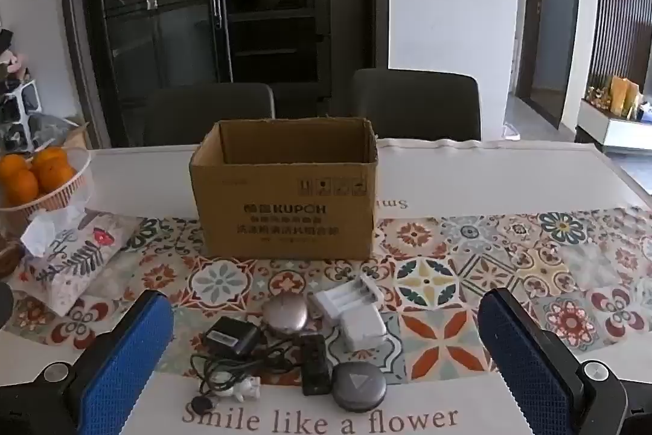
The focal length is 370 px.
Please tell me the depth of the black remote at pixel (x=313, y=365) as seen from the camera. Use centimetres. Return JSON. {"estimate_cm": 34.1}
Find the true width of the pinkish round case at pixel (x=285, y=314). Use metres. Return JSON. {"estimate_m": 0.052}
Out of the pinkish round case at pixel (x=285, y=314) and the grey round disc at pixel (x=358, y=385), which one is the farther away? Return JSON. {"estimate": "pinkish round case"}
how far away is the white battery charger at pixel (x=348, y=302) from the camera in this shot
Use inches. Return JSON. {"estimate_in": 17.1}
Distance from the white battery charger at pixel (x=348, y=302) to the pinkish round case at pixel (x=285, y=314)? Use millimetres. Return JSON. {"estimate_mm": 82}
